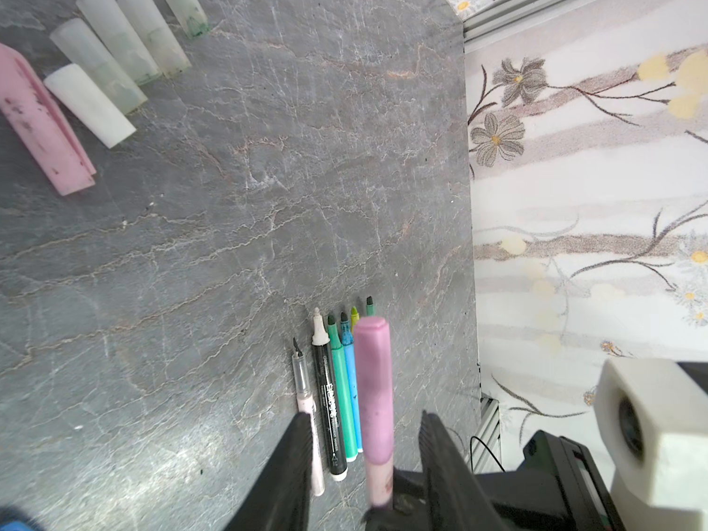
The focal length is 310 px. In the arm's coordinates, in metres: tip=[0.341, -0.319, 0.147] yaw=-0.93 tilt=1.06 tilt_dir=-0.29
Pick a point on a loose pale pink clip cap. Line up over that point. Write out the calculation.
Loose pale pink clip cap: pixel (24, 109)
Going straight down, the gripper lands at: (162, 361)
Offset right in the image ~ -0.059 m
Offset up in the image ~ 0.104 m
Image right, in the arm's axes = (cos(yaw), sin(yaw)) = (cos(-0.93), sin(-0.93)) = (0.598, -0.802)
Image up, in the arm's axes = (-sin(yaw), cos(yaw)) = (0.802, 0.598)
Move = offset right * image right + offset up * image up = -0.059 * (0.598, -0.802) + 0.104 * (0.802, 0.598) = (0.048, 0.110) m
New position = tip + move = (0.341, -0.319) + (0.048, 0.110) = (0.389, -0.209) m
Distance to move = sqrt(0.048**2 + 0.110**2) = 0.120 m
Lined up before the move (within 0.02 m)? 0.120 >= 0.02, so no
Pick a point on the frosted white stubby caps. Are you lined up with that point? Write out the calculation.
Frosted white stubby caps: pixel (103, 66)
Going straight down, the gripper lands at: (162, 361)
Offset right in the image ~ -0.036 m
Offset up in the image ~ 0.132 m
Image right, in the arm's axes = (cos(yaw), sin(yaw)) = (cos(-0.93), sin(-0.93)) = (0.598, -0.802)
Image up, in the arm's axes = (-sin(yaw), cos(yaw)) = (0.802, 0.598)
Move = offset right * image right + offset up * image up = -0.036 * (0.598, -0.802) + 0.132 * (0.802, 0.598) = (0.084, 0.108) m
New position = tip + move = (0.341, -0.319) + (0.084, 0.108) = (0.425, -0.211) m
Distance to move = sqrt(0.084**2 + 0.108**2) = 0.137 m
Lined up (within 0.02 m)? 0.137 >= 0.02, so no
